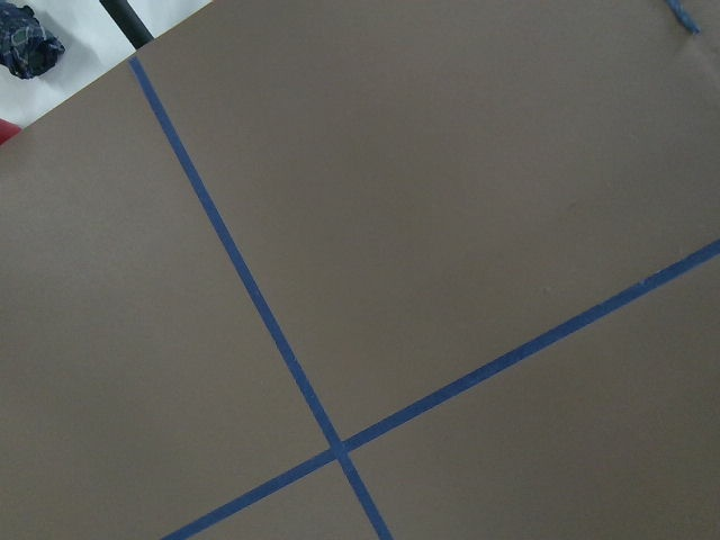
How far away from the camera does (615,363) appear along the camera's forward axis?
0.39m

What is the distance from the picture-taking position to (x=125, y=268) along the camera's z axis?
0.47 meters

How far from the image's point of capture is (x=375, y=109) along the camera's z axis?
0.44 metres

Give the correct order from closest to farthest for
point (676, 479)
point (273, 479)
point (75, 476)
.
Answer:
point (676, 479) < point (273, 479) < point (75, 476)

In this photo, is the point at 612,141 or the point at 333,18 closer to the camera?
the point at 612,141

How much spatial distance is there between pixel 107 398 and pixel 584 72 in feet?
1.58

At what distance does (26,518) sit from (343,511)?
293 mm

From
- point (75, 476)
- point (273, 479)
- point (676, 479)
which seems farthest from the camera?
point (75, 476)

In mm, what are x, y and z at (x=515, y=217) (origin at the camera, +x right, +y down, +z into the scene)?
(122, -43, 410)

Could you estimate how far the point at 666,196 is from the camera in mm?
392

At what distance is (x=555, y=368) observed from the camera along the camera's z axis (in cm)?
39.8

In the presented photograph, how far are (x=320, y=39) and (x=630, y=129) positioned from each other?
262mm

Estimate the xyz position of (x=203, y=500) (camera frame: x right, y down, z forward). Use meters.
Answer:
(-0.132, 0.191, 0.439)

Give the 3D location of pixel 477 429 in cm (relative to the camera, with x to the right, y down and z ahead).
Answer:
(9.0, 12.1, 40.5)

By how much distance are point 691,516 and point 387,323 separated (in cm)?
26.0

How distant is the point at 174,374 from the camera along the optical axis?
451 millimetres

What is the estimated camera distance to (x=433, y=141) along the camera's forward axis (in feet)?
1.40

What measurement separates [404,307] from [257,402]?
0.480 feet

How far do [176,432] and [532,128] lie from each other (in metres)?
0.39

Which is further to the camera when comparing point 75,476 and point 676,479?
point 75,476

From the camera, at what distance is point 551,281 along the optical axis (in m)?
0.40

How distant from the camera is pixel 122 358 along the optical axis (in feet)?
1.51
